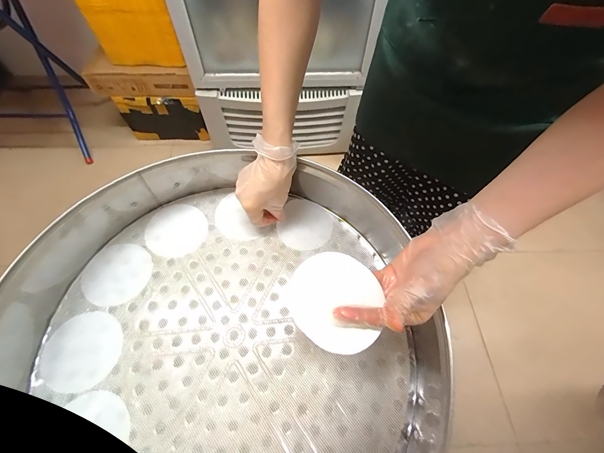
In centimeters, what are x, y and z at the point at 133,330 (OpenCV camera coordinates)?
(-23.1, 14.3, 38.3)

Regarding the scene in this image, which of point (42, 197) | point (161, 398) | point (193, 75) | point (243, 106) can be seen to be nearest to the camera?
point (161, 398)

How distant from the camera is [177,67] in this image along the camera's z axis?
1.057 metres

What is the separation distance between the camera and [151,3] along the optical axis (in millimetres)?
900

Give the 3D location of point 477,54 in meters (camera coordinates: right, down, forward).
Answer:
(0.231, -0.227, 0.366)

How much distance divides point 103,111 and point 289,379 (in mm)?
1639

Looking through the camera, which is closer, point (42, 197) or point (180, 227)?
point (180, 227)

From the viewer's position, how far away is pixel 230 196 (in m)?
0.483

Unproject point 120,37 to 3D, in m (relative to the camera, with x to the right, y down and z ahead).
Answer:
(-0.631, -0.657, 0.969)

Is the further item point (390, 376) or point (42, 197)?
point (42, 197)

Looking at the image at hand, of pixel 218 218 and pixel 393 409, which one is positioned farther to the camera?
pixel 218 218

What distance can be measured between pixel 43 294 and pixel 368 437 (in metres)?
0.472

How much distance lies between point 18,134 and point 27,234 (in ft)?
1.691

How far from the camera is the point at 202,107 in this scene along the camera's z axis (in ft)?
3.523

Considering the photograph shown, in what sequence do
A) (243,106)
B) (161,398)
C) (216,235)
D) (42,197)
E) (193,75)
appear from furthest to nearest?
1. (42,197)
2. (243,106)
3. (193,75)
4. (216,235)
5. (161,398)

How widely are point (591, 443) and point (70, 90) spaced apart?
7.744 feet

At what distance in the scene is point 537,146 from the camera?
280 mm

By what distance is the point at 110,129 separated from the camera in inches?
55.15

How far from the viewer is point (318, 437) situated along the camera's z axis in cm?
33.1

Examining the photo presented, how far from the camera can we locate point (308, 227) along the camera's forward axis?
47.2cm

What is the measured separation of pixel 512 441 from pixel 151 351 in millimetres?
1047

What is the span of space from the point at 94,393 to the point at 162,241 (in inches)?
8.31

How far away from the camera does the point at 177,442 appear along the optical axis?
1.073 feet
